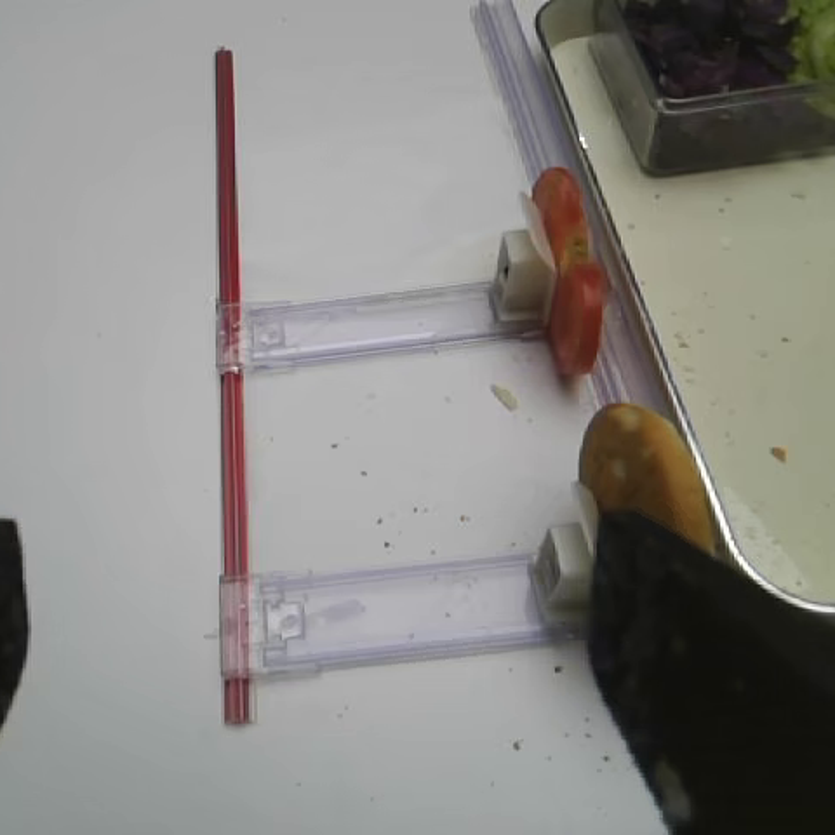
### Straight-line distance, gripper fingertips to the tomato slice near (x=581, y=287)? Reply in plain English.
The Euclidean distance from the gripper fingertips to the tomato slice near (x=581, y=287) is 248 millimeters.

